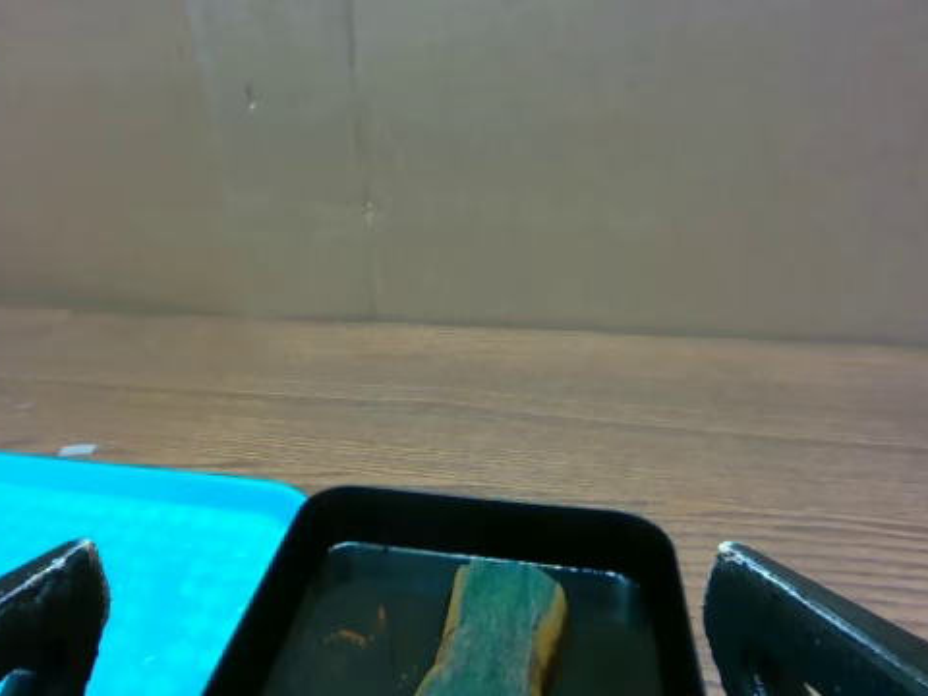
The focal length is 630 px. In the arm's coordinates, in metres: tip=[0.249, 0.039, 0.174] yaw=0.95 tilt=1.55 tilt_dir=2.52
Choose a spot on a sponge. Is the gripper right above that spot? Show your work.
Sponge: pixel (509, 602)
Where the gripper would land: below the image
Gap right in the image ≈ 0.040 m
Gap up in the image ≈ 0.132 m
Image right, in the arm's axes = (cos(yaw), sin(yaw)) = (cos(0.95), sin(0.95)) = (0.582, 0.813)
Image up, in the arm's axes = (-sin(yaw), cos(yaw)) = (-0.813, 0.582)
Move = gap right · image right + gap up · image up = 0.040 · (0.582, 0.813) + 0.132 · (-0.813, 0.582) = (-0.084, 0.109) m
Target = tip + move = (0.249, 0.039) + (-0.084, 0.109) = (0.165, 0.148) m
Distance to move = √((-0.084)² + 0.109²) = 0.138 m
Lined up (within 0.02 m)? 0.138 ≥ 0.02, so no
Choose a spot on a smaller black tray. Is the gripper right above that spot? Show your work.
Smaller black tray: pixel (337, 637)
Where the gripper would land: below the image
Gap right in the image ≈ -0.040 m
Gap up in the image ≈ 0.139 m
Image right, in the arm's axes = (cos(yaw), sin(yaw)) = (cos(0.95), sin(0.95)) = (0.582, 0.813)
Image up, in the arm's axes = (-sin(yaw), cos(yaw)) = (-0.813, 0.582)
Move = gap right · image right + gap up · image up = -0.040 · (0.582, 0.813) + 0.139 · (-0.813, 0.582) = (-0.136, 0.048) m
Target = tip + move = (0.249, 0.039) + (-0.136, 0.048) = (0.113, 0.087) m
Distance to move = √((-0.136)² + 0.048²) = 0.144 m
Lined up (within 0.02 m)? 0.144 ≥ 0.02, so no
